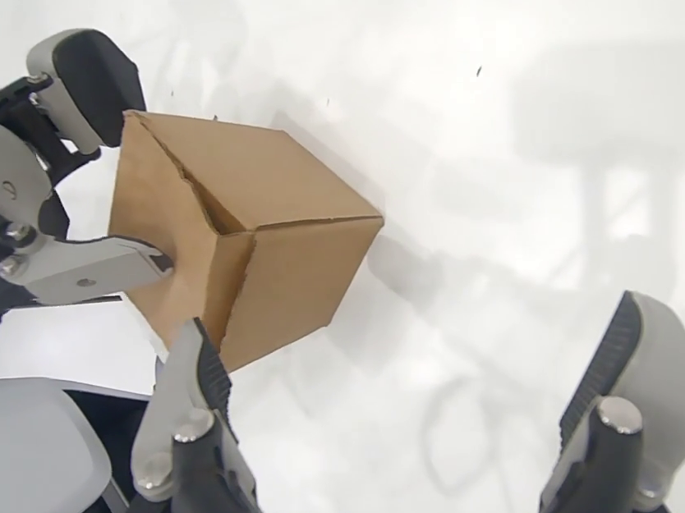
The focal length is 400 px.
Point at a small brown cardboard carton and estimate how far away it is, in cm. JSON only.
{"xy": [266, 236], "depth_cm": 13.4}
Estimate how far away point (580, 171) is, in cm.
14.3
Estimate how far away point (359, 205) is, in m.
0.183
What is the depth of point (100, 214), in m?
0.329
